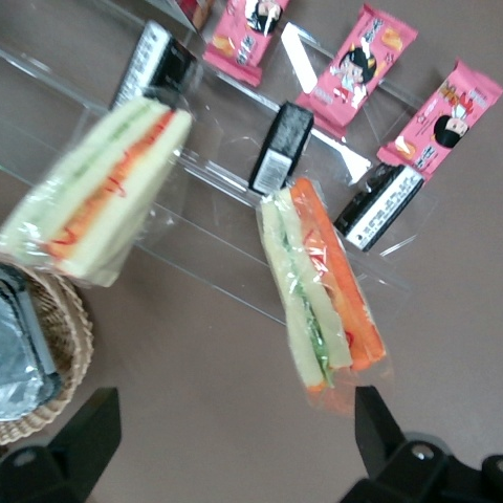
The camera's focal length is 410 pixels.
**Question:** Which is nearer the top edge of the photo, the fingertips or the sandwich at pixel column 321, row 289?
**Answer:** The sandwich at pixel column 321, row 289 is closer to the top edge than the fingertips.

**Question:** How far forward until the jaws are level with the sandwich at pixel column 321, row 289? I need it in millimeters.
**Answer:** 98 mm.

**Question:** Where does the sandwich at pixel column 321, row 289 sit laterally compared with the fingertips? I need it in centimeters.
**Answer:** Around 4.3 cm right.

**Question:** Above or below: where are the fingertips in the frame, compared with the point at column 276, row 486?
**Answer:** In the frame, the fingertips are above the point at column 276, row 486.

